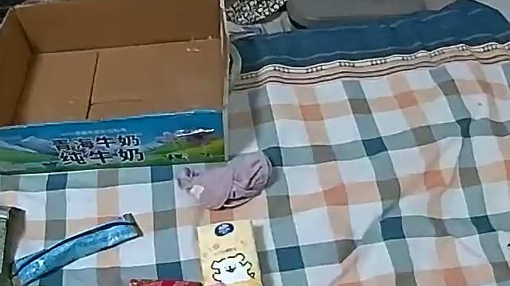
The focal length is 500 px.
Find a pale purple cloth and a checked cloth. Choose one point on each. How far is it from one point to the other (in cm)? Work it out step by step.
Pale purple cloth: pixel (227, 185), depth: about 60.2 cm
Checked cloth: pixel (418, 163), depth: about 63.9 cm
Offset in the image plane: about 25.7 cm
Depth offset = 63.9 - 60.2 = 3.7 cm
Straight-line distance = sqrt(offset in the image plane^2 + depth offset^2) = sqrt(25.7^2 + 3.7^2) = 26.0 cm
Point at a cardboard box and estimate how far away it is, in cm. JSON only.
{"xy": [111, 80], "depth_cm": 74.0}
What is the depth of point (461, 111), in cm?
67.3
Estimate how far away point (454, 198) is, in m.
0.63
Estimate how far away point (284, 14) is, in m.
1.37
